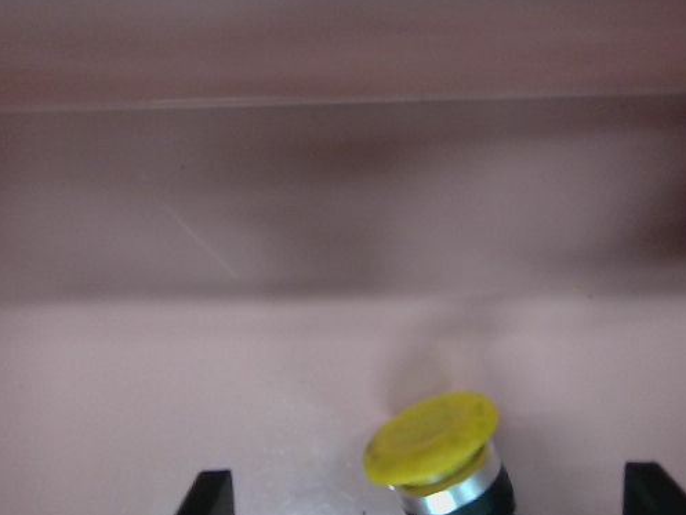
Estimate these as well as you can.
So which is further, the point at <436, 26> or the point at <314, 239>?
point at <314, 239>
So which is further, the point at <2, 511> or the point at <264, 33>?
point at <2, 511>
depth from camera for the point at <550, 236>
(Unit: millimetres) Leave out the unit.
180
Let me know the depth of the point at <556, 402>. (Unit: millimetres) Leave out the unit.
185
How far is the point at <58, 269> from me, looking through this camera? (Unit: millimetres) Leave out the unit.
198
